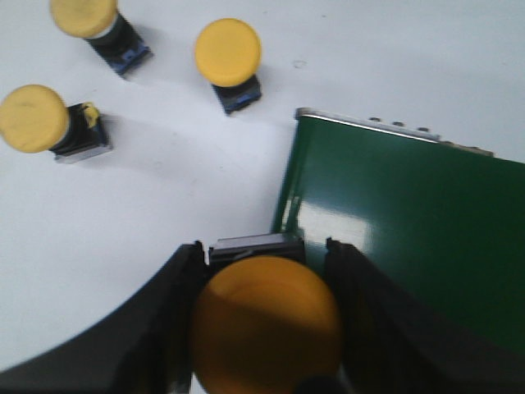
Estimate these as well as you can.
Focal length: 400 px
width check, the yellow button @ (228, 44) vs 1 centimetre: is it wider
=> yes
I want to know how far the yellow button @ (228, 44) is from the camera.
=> Its depth is about 0.225 metres.
